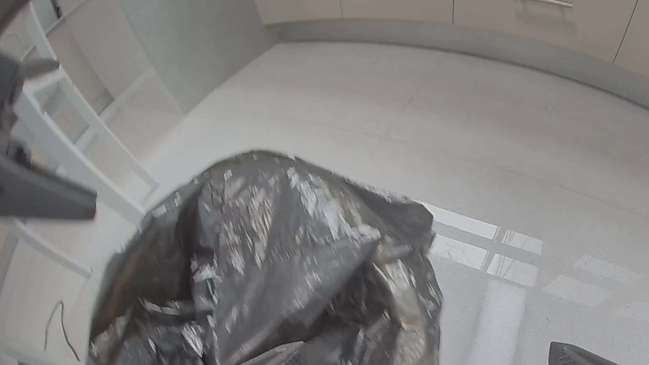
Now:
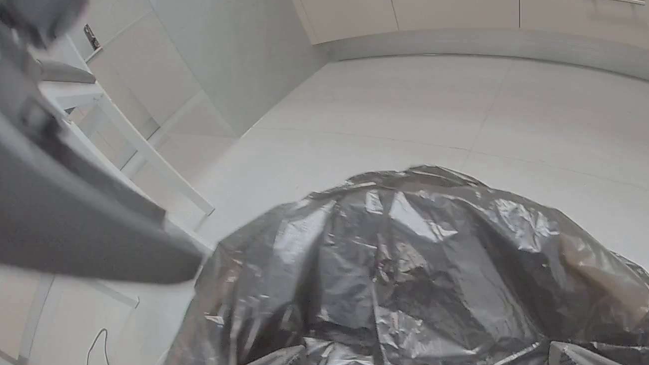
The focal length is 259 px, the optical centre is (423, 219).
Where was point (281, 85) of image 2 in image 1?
[229, 64]
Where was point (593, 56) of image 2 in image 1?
[524, 54]
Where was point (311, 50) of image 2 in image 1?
[261, 30]
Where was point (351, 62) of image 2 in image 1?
[299, 44]
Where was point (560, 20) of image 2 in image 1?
[491, 19]
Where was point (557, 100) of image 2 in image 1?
[477, 94]
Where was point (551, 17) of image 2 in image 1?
[483, 15]
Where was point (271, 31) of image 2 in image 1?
[223, 11]
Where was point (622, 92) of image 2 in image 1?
[545, 90]
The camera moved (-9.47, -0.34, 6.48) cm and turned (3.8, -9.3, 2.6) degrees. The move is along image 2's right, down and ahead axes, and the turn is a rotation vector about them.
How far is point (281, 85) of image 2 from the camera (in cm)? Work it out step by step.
Same point in image 1: (229, 64)
Lens distortion: too large to triangulate
Depth by eye: about 81.2 cm
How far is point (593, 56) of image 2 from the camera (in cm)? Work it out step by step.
Same point in image 1: (524, 54)
Lens distortion: too large to triangulate
Depth by eye: about 56.9 cm
